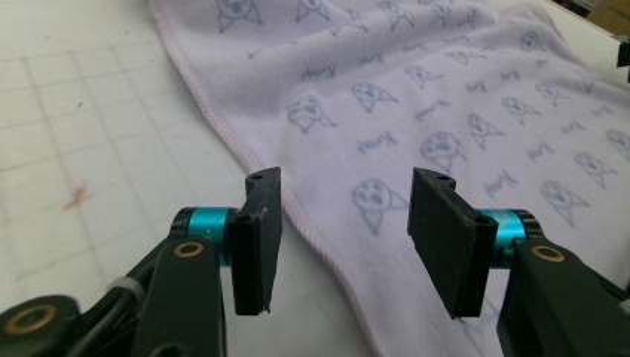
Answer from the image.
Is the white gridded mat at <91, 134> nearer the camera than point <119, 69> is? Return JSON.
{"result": true}
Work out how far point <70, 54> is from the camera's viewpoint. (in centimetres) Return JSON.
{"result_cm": 17.0}
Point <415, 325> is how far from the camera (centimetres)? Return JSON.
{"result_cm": 12.0}
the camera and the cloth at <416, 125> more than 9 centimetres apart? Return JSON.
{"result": true}
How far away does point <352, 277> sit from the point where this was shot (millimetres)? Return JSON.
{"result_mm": 126}
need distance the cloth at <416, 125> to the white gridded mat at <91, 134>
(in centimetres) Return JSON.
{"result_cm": 16.5}
